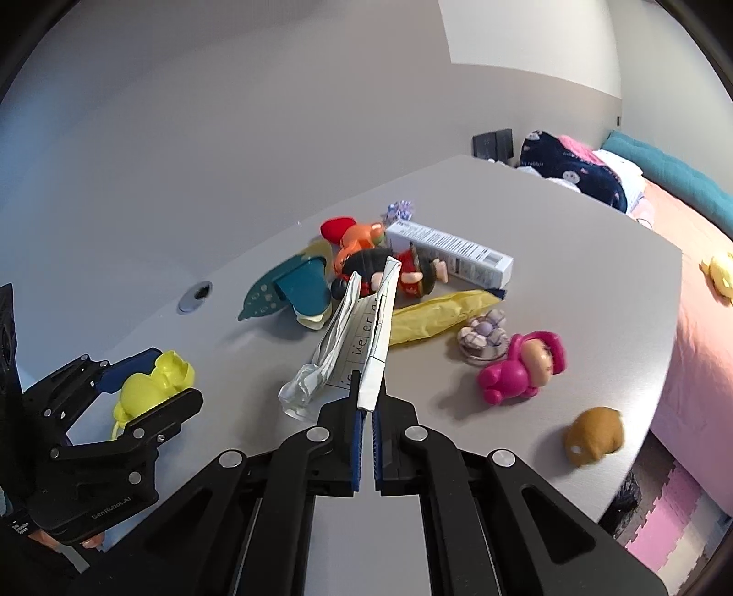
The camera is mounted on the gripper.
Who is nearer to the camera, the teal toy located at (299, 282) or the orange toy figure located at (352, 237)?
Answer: teal toy
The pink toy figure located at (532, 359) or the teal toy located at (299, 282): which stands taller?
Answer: teal toy
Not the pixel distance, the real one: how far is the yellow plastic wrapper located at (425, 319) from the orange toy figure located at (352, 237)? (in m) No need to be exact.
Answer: 0.14
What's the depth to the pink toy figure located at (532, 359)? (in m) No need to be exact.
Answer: 0.16
